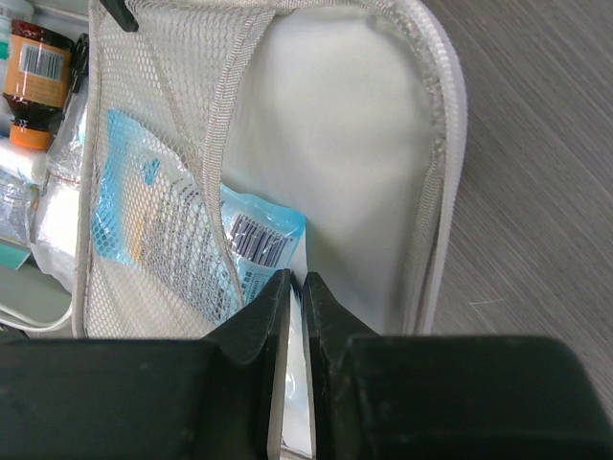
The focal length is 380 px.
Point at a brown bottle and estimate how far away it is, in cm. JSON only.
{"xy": [34, 93], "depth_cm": 31.6}
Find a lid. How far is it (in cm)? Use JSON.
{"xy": [29, 138], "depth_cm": 32.7}
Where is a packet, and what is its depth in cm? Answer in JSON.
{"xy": [149, 224], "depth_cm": 20.4}
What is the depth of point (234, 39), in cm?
14.1
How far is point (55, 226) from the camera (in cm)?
34.0
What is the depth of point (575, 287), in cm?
28.8
